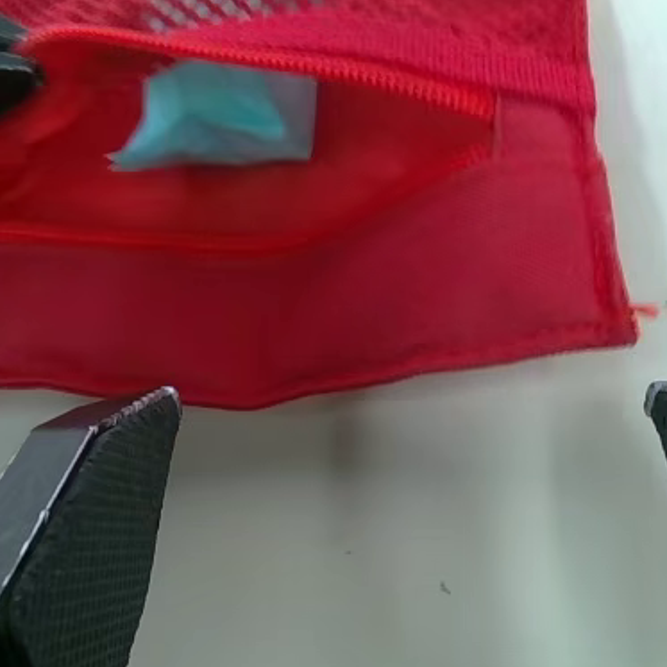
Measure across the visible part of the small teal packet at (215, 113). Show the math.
Physical size ≈ 3.5 cm
Endpoints: (143, 117), (315, 108)
Size in pixels = √((315 - 143)² + (117 - 108)²) = 172 px
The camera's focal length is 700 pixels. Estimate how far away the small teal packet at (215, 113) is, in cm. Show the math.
Distance from the camera = focal length · physical size / size in pixels = 700 · 3.5 / 172 = 14.2 cm
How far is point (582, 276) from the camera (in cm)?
12.0
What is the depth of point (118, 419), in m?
0.081
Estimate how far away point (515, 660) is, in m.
0.107
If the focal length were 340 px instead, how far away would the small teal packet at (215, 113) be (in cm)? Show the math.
Distance from the camera = focal length · physical size / size in pixels = 340 · 3.5 / 172 = 6.9 cm
